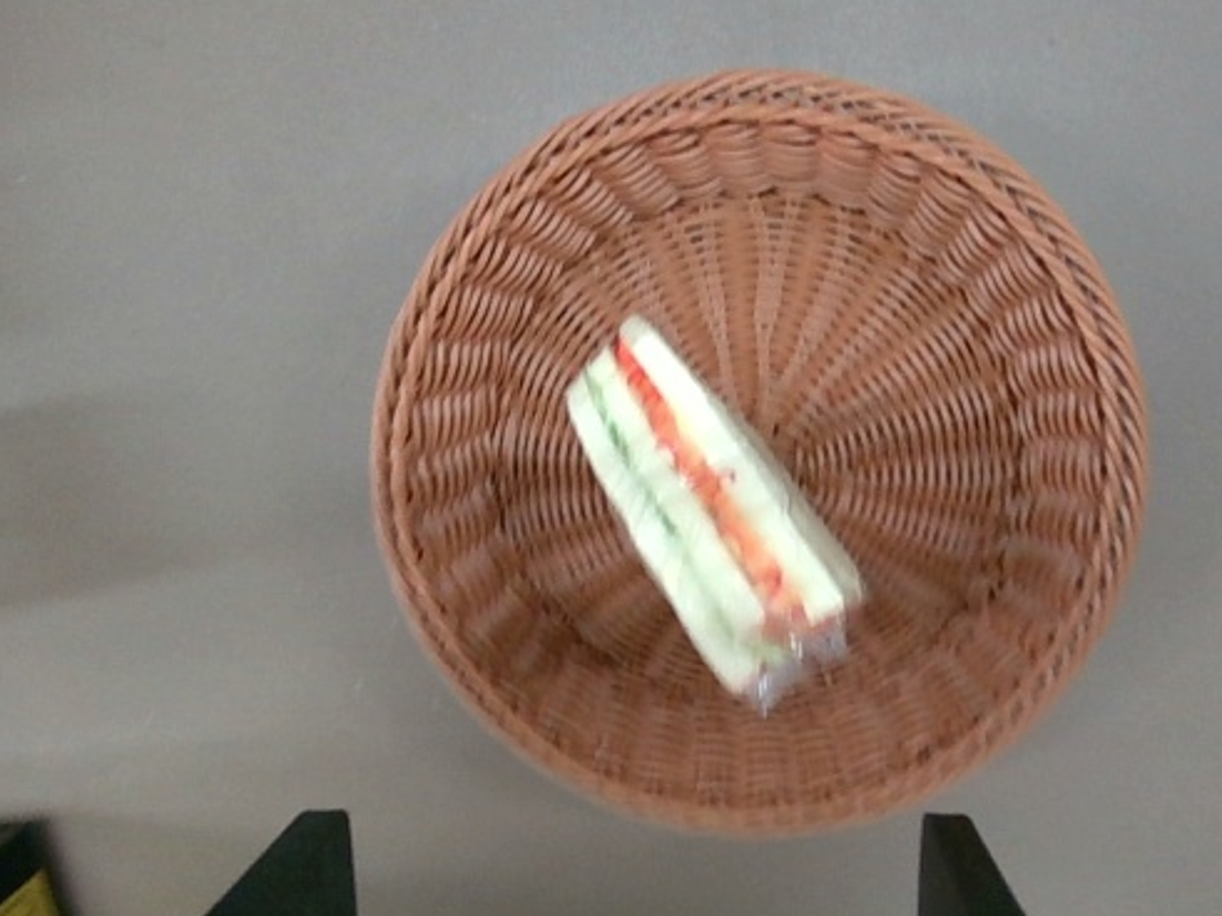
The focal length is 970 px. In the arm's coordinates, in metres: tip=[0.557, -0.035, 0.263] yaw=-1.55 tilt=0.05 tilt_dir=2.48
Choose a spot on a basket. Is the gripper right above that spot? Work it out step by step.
Basket: at (867, 280)
Going straight down, the gripper lands at: (691, 581)
Error right in the image ≈ 0.067 m
Error up in the image ≈ 0.098 m
Image right, in the arm's axes = (cos(yaw), sin(yaw)) = (cos(-1.55), sin(-1.55)) = (0.021, -1.000)
Image up, in the arm's axes = (-sin(yaw), cos(yaw)) = (1.000, 0.021)
Move = error right × image right + error up × image up = 0.067 × (0.021, -1.000) + 0.098 × (1.000, 0.021) = (0.099, -0.065) m
Goal = tip + move = (0.557, -0.035) + (0.099, -0.065) = (0.656, -0.100) m
Length of the move = √(0.099² + (-0.065)²) = 0.118 m
Lined up (within 0.02 m)? 0.118 ≥ 0.02, so no
